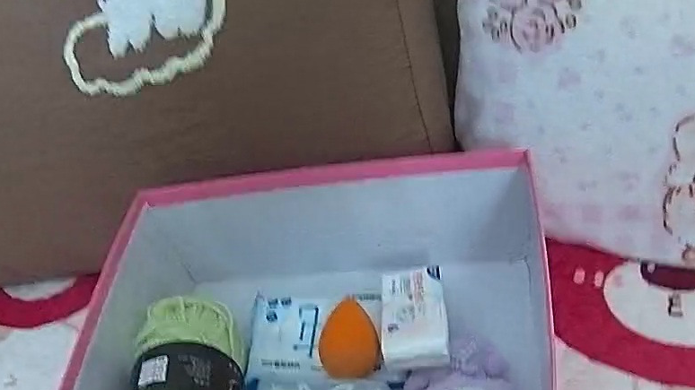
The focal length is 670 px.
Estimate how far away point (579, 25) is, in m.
0.37
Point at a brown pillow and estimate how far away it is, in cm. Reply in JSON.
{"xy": [154, 46], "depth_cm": 44.8}
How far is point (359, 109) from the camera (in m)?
0.45
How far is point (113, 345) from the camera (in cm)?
44.2
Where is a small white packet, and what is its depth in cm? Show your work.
Location: (415, 316)
Edges: (380, 324), (446, 315)
Size in pixels = √((446 - 380)² + (324 - 315)²) = 67 px
Actual size ≈ 4.4 cm
Distance = focal length × actual size / size in pixels = 670 × 4.4 / 67 = 44.0 cm
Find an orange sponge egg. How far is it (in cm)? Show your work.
Location: (349, 339)
Edges: (349, 298), (349, 379)
Size in pixels = 379 - 298 = 81 px
Actual size ≈ 5.4 cm
Distance = focal length × actual size / size in pixels = 670 × 5.4 / 81 = 44.7 cm
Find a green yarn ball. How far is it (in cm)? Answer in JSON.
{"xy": [188, 366], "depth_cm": 42.1}
